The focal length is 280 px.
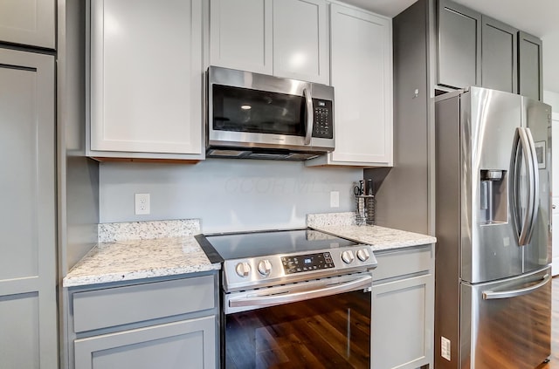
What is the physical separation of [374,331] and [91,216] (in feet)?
5.18

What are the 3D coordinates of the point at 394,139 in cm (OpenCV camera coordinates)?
(81, -32, 197)

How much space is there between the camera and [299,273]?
1.24m

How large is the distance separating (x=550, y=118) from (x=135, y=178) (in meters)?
2.74

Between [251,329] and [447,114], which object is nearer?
[251,329]

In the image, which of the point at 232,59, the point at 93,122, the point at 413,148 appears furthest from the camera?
the point at 413,148

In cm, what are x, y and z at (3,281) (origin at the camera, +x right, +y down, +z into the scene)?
(-90, 32, 91)

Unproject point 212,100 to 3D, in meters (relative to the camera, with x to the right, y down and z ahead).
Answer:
(-0.33, -0.42, 1.40)

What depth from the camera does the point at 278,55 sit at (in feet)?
5.26

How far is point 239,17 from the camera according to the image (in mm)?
1515

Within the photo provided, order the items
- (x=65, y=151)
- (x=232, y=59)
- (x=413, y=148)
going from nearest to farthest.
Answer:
(x=65, y=151), (x=232, y=59), (x=413, y=148)

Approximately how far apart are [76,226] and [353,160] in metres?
1.51

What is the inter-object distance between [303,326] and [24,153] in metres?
1.27

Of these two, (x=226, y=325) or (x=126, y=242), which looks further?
(x=126, y=242)

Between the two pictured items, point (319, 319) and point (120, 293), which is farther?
point (319, 319)

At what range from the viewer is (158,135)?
54.0 inches

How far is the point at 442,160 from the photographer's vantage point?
5.52 ft

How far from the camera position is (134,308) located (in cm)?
103

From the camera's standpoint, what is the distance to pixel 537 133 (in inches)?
70.4

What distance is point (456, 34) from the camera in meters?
1.81

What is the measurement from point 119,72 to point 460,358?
7.62 feet

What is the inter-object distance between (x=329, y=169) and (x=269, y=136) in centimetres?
79

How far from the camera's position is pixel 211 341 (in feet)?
3.73
